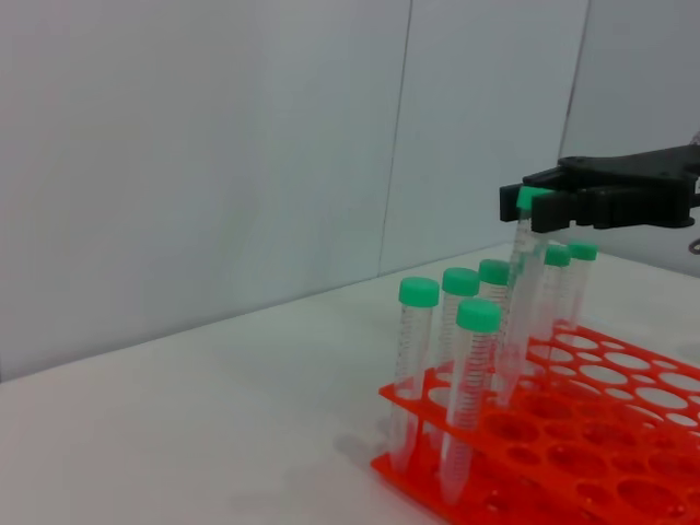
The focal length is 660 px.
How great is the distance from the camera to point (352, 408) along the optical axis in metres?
0.458

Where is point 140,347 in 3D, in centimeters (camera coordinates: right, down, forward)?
(-15.4, 6.3, 51.2)

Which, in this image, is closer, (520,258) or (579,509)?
(579,509)

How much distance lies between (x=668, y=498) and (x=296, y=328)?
33.2cm

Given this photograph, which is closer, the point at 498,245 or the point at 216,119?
the point at 216,119

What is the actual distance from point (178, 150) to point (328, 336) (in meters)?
0.195

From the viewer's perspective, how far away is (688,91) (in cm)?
84.2

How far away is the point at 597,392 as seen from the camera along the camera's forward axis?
1.312ft

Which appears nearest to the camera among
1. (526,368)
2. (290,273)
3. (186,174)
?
(526,368)

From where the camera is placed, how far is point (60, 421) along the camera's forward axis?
407 millimetres

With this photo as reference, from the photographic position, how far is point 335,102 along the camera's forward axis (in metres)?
0.613

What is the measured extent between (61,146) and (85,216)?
0.051 metres

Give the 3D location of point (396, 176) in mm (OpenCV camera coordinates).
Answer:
(57, -94, 708)

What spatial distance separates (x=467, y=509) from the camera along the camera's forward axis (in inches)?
13.94

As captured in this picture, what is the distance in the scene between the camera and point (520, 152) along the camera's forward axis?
2.898 feet

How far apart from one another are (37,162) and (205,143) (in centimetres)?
12.8

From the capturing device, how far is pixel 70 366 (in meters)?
0.471

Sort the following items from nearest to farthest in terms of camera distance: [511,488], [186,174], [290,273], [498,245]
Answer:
[511,488] < [186,174] < [290,273] < [498,245]

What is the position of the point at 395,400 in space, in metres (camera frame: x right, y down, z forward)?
(0.029, 0.074, 0.365)

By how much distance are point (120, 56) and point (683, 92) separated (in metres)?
0.702

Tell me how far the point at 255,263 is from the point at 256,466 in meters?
0.243

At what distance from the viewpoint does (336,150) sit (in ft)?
2.072

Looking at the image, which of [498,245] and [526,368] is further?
[498,245]
